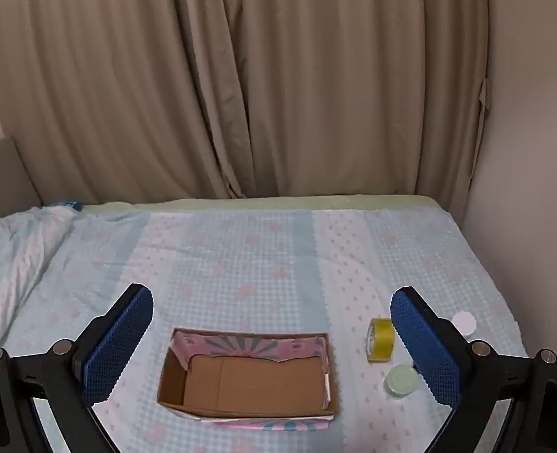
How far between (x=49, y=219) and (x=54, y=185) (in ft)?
0.666

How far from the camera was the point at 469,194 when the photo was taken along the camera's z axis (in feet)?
3.191

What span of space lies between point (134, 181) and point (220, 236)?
47.0 centimetres

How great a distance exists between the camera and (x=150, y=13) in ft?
2.242

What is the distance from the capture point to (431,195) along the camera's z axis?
1051mm

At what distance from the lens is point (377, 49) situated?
2.361ft

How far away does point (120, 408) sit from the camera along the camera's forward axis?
0.461 metres

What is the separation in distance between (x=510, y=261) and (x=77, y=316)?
4.527 ft

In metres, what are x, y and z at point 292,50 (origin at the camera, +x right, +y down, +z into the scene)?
(0.049, -0.557, 0.776)

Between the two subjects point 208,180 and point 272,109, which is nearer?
point 272,109

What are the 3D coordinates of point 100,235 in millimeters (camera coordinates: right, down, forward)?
(-695, 45, 952)

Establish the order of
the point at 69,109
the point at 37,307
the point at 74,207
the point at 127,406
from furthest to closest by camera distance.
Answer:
the point at 74,207 > the point at 69,109 > the point at 37,307 > the point at 127,406

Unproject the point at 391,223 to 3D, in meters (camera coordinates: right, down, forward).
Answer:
(0.394, -0.006, 0.937)

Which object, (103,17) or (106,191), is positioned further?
(106,191)

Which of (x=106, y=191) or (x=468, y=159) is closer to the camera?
(x=468, y=159)

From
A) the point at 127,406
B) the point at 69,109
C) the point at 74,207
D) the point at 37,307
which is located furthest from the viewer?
the point at 74,207

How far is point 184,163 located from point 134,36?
0.520 meters

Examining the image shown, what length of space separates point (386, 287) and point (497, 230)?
20.34 inches

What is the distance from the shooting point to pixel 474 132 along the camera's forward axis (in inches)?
32.50

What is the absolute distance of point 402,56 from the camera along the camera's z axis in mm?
734

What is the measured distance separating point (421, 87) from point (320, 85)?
34.7 centimetres

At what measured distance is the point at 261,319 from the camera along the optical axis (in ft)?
2.212

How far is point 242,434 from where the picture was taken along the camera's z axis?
443mm
